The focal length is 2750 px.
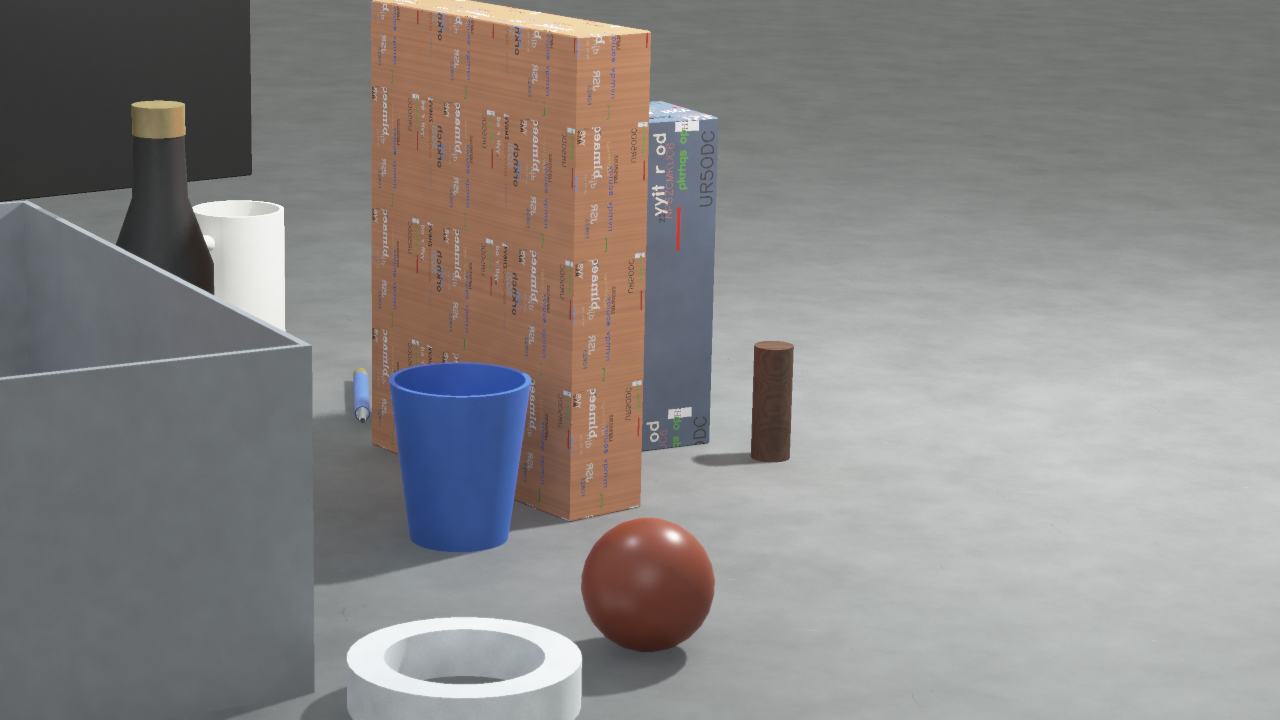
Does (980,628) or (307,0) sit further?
(307,0)

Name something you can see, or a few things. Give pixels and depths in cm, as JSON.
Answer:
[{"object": "cup", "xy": [459, 451], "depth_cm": 150.1}, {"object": "pen", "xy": [361, 394], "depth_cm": 181.5}]

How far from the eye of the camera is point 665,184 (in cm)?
169.5

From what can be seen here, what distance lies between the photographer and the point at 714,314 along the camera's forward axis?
211.5 cm

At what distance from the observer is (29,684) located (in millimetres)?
1230

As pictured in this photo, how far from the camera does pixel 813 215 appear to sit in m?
2.52

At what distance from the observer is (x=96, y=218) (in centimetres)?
243.5

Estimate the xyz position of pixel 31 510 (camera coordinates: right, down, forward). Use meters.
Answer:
(-0.269, 0.066, 1.213)

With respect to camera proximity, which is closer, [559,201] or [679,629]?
[679,629]

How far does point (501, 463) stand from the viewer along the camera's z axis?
1.51 meters

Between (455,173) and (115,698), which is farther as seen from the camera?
(455,173)

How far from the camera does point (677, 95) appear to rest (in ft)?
10.65

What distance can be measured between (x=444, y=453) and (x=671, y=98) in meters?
1.76

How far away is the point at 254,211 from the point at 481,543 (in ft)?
1.75

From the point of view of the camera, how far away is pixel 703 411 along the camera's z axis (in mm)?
1745

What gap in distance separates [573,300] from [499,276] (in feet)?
0.23

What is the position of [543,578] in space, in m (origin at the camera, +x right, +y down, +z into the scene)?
(-0.052, 0.118, 1.481)

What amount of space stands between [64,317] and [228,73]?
61.9 centimetres
